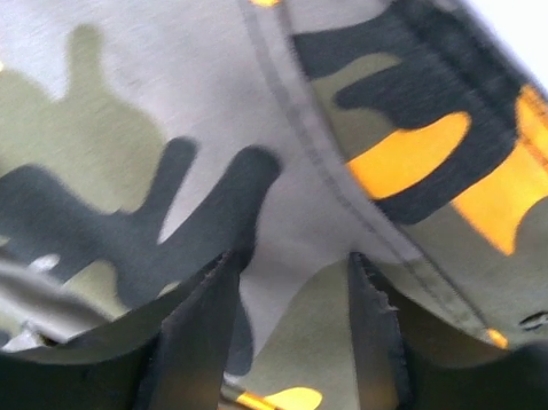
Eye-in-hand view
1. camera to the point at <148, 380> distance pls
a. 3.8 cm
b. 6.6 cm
b.
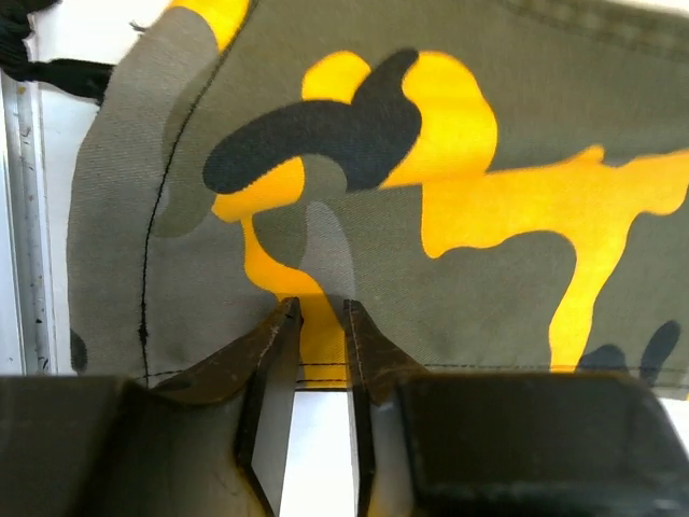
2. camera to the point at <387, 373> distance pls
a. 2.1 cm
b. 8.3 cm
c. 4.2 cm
b.
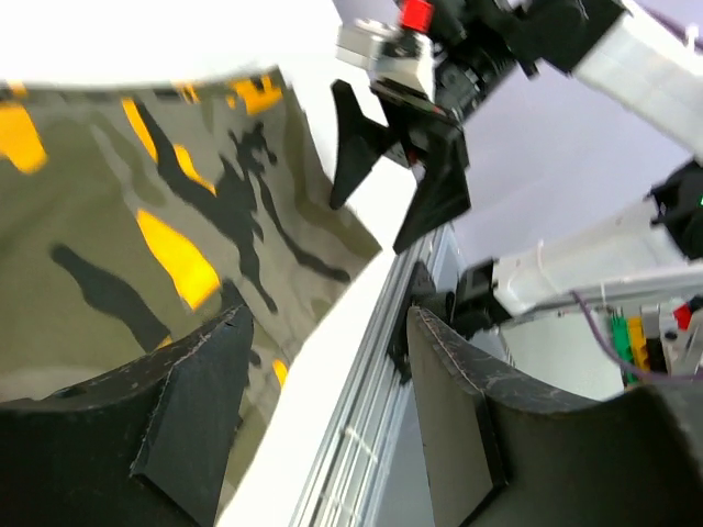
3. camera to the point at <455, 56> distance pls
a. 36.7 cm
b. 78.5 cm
a.
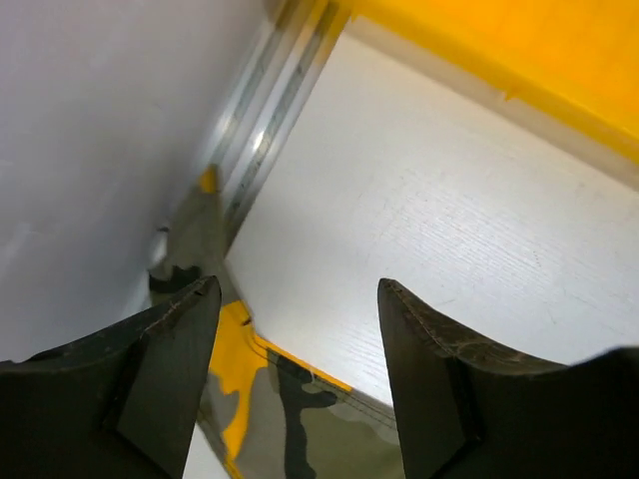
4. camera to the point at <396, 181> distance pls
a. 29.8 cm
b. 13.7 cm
a.
